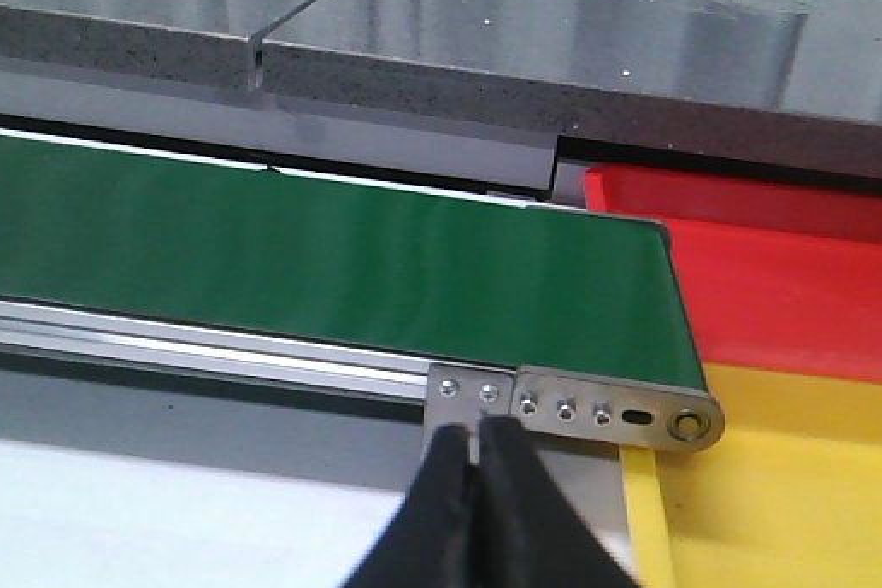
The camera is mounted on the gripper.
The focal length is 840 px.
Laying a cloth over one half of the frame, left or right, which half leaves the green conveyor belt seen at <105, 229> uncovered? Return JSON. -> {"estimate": "right"}
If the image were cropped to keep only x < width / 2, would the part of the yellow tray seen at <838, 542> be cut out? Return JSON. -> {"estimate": "yes"}
